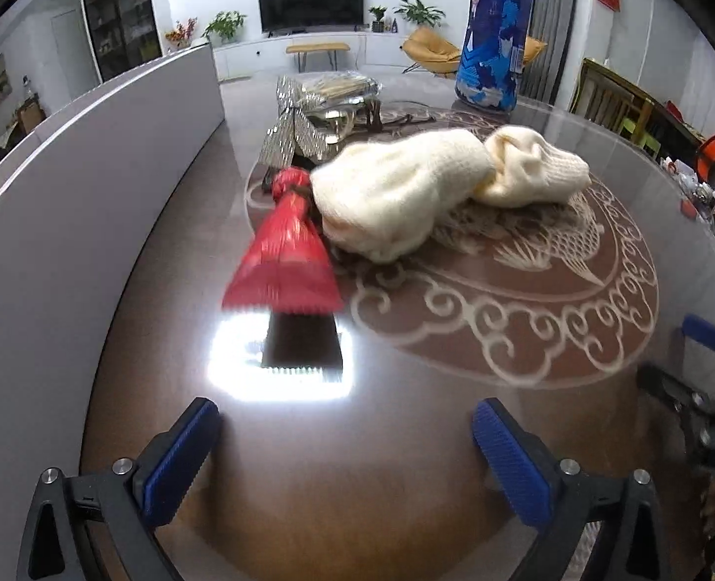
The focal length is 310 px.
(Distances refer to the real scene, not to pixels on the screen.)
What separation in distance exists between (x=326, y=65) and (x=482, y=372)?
2916mm

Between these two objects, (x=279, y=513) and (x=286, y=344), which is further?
(x=286, y=344)

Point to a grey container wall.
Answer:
(78, 194)

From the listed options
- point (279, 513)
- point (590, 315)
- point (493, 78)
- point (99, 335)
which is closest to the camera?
point (279, 513)

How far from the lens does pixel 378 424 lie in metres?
0.115

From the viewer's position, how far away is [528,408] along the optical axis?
0.386 ft

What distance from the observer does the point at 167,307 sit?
0.476 feet

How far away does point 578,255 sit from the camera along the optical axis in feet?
0.594

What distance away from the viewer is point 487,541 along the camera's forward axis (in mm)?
83

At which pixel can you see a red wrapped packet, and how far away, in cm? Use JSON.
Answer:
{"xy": [287, 248], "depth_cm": 12.1}

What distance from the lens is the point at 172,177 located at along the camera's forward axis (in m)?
0.205

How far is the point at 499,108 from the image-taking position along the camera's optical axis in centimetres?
33.1

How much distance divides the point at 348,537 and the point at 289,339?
0.299 ft

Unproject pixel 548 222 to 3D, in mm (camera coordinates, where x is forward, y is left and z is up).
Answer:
(200, -151, 56)

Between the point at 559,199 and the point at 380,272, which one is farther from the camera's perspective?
the point at 559,199

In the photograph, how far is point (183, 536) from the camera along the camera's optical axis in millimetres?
78

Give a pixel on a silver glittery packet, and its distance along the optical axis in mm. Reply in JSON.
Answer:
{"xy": [291, 128], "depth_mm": 181}

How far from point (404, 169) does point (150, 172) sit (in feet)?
0.581

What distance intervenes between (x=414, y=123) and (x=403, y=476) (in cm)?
32.0

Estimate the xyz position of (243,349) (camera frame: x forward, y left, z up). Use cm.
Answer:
(13.3, 5.3, -2.7)
